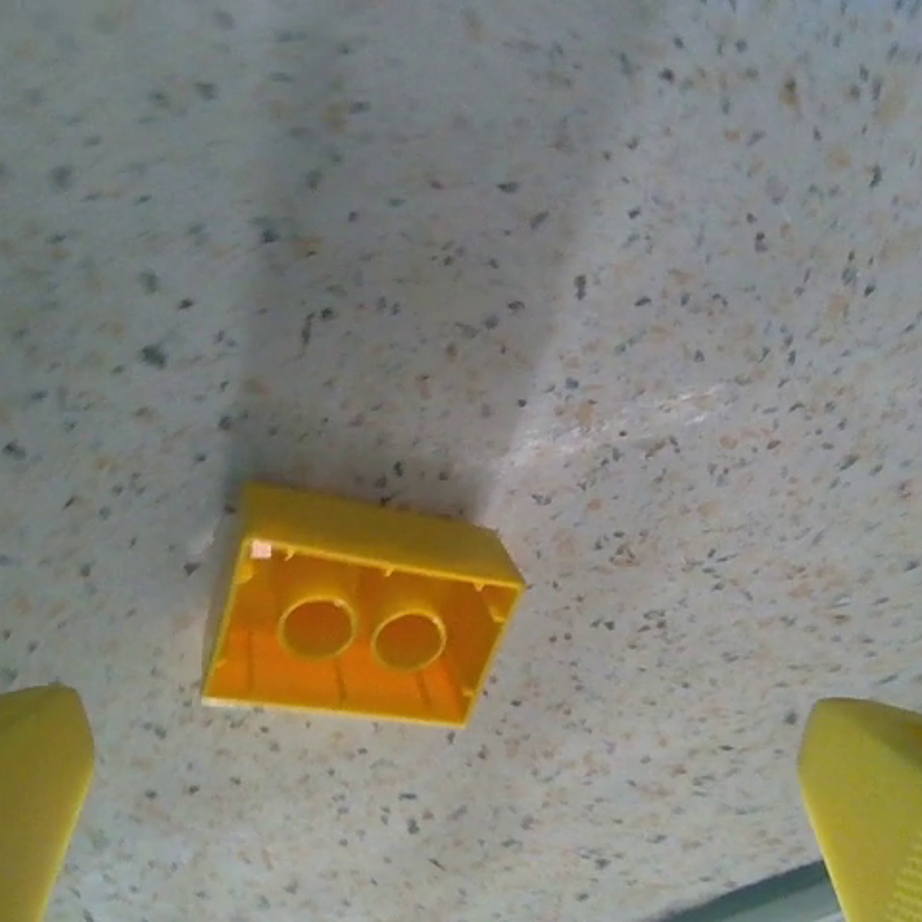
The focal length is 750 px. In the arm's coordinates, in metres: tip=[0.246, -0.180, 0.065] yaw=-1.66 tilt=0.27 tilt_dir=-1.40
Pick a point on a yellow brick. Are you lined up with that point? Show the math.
Yellow brick: pixel (360, 611)
Spot straight below the gripper: (388, 586)
Error right in the image ≈ -0.005 m
Error up in the image ≈ -0.004 m
Image right, in the arm's axes = (cos(yaw), sin(yaw)) = (cos(-1.66), sin(-1.66)) = (-0.089, -0.996)
Image up, in the arm's axes = (-sin(yaw), cos(yaw)) = (0.996, -0.089)
Move = error right × image right + error up × image up = -0.005 × (-0.089, -0.996) + (-0.004) × (0.996, -0.089) = (-0.004, 0.005) m
Target = tip + move = (0.246, -0.180) + (-0.004, 0.005) = (0.242, -0.175) m
Length of the move = √((-0.004)² + 0.005²) = 0.006 m
Lined up (within 0.02 m)? 0.006 < 0.02, so yes
